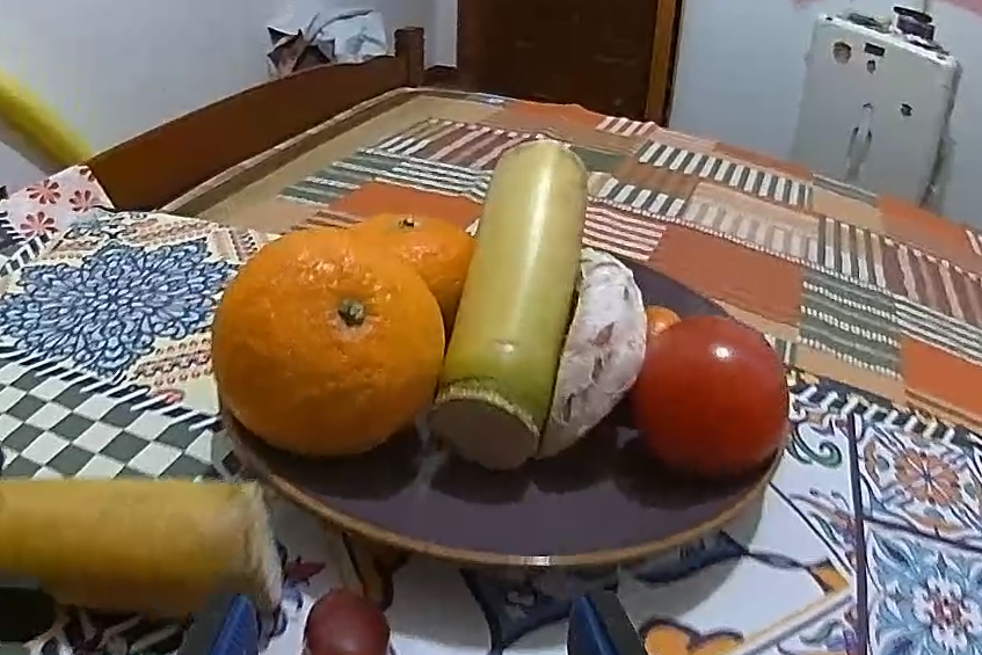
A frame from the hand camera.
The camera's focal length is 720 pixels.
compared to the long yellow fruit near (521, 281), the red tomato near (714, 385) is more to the right in this shot.
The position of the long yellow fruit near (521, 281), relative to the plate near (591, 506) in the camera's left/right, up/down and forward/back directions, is 2.0 centimetres left, 6.8 centimetres up and 0.7 centimetres forward.
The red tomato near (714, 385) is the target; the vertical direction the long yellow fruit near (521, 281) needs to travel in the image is down.
